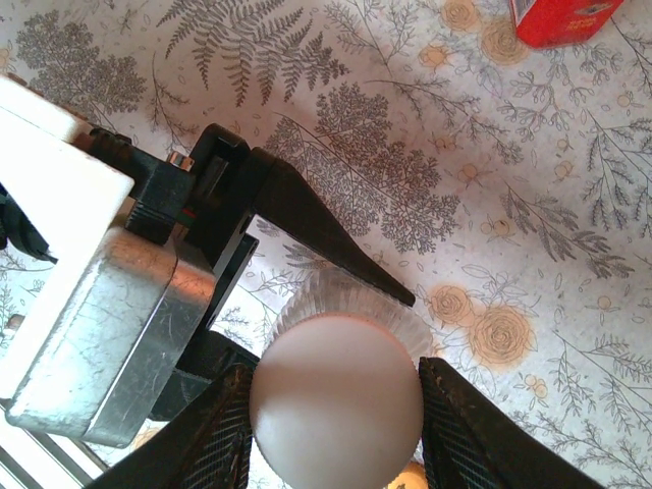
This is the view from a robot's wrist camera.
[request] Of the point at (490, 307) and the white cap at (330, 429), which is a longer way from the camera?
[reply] The point at (490, 307).
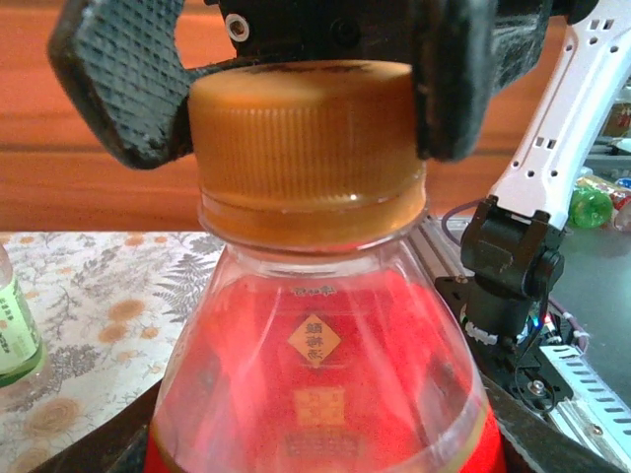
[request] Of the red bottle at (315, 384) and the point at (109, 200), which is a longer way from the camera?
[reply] The point at (109, 200).
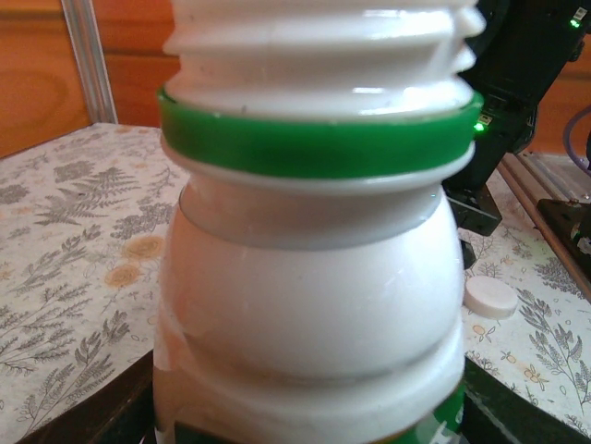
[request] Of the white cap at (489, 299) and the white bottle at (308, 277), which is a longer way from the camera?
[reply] The white cap.
